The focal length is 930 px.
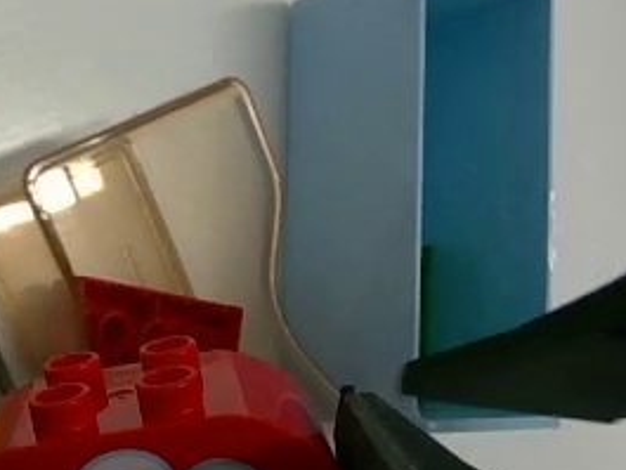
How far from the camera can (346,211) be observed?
0.342 meters

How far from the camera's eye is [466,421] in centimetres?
33.2

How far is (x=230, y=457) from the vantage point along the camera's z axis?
126 mm

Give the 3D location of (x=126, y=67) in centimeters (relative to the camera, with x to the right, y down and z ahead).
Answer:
(-6.7, -6.0, 32.8)

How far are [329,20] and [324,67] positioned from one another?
0.059 ft

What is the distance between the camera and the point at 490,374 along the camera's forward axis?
0.261 m

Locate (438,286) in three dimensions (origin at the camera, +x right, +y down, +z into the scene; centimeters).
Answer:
(5.1, 2.2, 39.8)

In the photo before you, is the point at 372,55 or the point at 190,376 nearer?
the point at 190,376

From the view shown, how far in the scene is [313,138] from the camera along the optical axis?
36.0 centimetres

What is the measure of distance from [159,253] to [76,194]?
38 mm

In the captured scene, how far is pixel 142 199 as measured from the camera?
326 millimetres

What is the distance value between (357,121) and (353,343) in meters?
0.080

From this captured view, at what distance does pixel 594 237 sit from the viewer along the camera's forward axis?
1.674ft

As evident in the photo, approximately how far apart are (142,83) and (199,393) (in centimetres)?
21.8

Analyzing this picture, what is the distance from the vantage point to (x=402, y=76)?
12.84 inches

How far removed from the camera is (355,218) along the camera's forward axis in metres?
0.337

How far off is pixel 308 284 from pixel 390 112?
0.072 meters

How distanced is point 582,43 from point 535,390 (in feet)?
0.988

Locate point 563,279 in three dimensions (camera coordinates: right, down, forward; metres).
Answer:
(0.125, 0.024, 0.490)
